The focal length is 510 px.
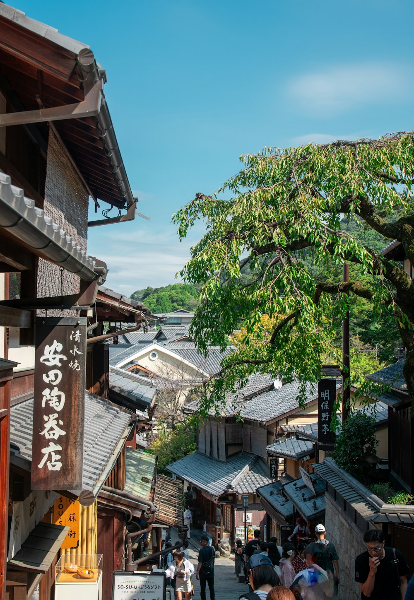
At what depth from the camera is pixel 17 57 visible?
545 cm

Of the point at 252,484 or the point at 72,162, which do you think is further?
the point at 252,484

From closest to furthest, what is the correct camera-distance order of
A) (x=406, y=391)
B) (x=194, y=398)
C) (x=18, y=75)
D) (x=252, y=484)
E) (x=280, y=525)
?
1. (x=18, y=75)
2. (x=406, y=391)
3. (x=280, y=525)
4. (x=252, y=484)
5. (x=194, y=398)

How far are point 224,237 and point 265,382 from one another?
21.6m

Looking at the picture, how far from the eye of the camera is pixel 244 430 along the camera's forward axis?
1100 inches

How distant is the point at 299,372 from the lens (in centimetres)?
1208

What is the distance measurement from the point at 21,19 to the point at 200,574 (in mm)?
13470

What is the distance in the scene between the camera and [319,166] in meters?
10.0

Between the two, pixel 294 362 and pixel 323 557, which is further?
pixel 294 362

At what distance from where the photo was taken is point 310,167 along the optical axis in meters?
10.3

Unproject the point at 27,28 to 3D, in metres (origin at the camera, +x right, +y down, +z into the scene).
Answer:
(-1.73, -2.62, 4.96)

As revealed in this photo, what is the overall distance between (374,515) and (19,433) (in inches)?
253

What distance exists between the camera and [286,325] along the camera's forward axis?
11820 mm

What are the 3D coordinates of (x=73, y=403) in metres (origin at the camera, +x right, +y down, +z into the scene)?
(-1.27, 0.98, 4.88)

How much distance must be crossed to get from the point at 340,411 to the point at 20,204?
19.1 meters

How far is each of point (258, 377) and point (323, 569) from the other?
24.4m

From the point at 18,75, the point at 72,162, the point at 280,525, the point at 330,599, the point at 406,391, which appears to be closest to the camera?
the point at 18,75

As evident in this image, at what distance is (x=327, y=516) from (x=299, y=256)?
277 inches

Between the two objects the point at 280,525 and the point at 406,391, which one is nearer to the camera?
the point at 406,391

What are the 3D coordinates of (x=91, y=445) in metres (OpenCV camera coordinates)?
(-1.62, 2.03, 7.20)

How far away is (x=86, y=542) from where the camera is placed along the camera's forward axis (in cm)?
874

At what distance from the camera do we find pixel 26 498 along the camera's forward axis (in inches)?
227

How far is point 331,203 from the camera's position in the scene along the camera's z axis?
32.8 ft
